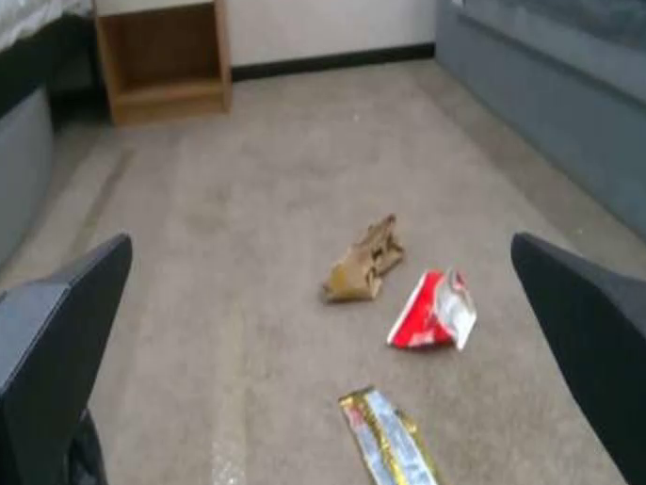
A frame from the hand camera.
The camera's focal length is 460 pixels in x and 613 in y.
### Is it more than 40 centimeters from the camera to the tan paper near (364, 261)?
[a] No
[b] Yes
[b] Yes

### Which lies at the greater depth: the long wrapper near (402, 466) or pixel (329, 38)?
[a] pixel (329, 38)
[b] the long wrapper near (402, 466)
[a] pixel (329, 38)

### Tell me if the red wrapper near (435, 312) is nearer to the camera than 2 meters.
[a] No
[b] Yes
[b] Yes

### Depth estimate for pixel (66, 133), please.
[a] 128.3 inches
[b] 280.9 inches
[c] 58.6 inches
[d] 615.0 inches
[c] 58.6 inches

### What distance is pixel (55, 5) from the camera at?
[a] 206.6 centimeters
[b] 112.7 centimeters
[b] 112.7 centimeters

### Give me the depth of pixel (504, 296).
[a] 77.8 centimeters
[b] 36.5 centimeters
[a] 77.8 centimeters

